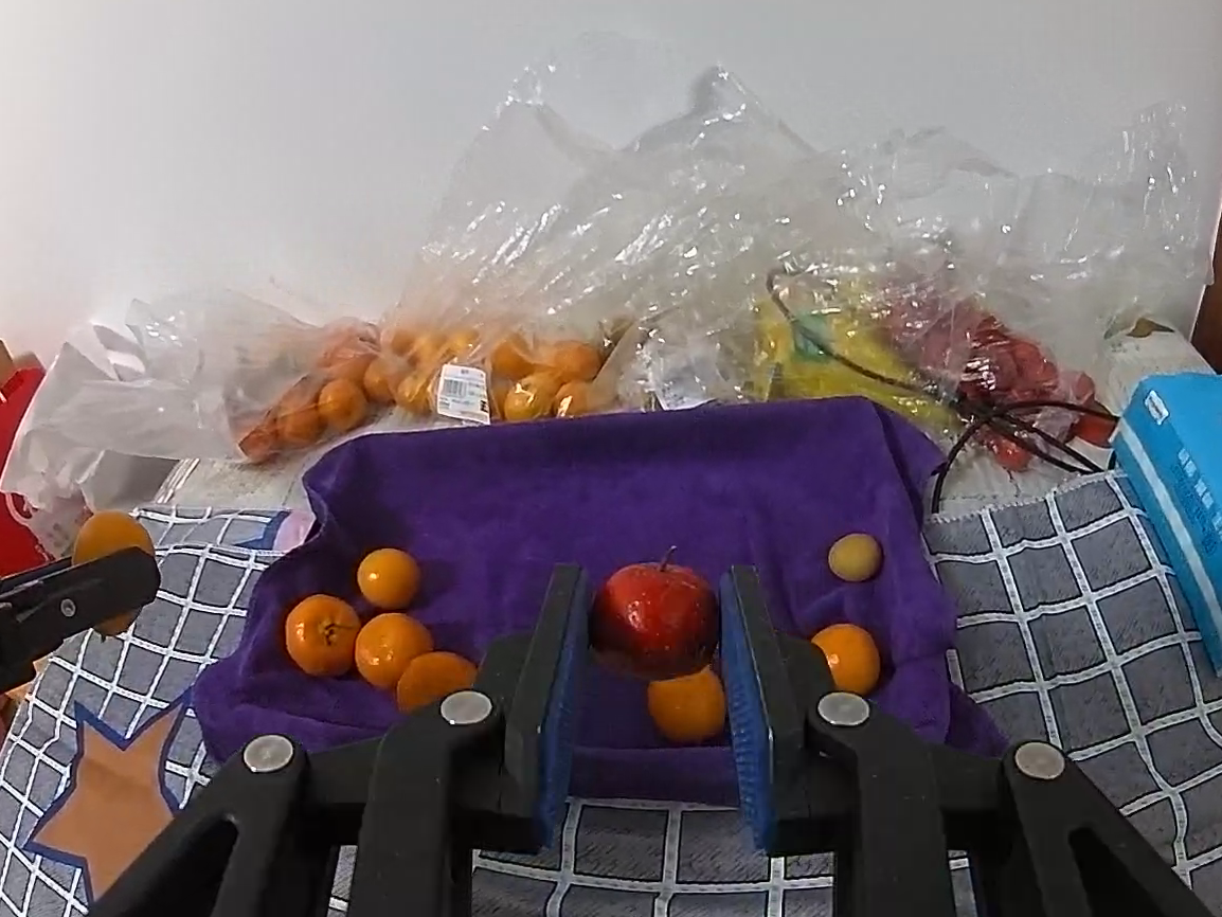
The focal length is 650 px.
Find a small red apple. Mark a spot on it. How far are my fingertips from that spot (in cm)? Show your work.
Where the fingertips would meet: pixel (659, 599), depth ≈ 12.9 cm
Small red apple: pixel (656, 614), depth ≈ 11.1 cm
Forward = object depth − fingertip depth = 11.1 − 12.9 = -1.8 cm
Right of the fingertips ≈ -0.1 cm
Down from the fingertips ≈ -0.2 cm
Straight-line distance = √(forward² + right² + down²) = √((-1.8)² + (-0.1)² + (-0.2)²) = 1.8 cm
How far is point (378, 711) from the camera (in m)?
0.281
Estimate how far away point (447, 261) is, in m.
0.424
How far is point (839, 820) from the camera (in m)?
0.065
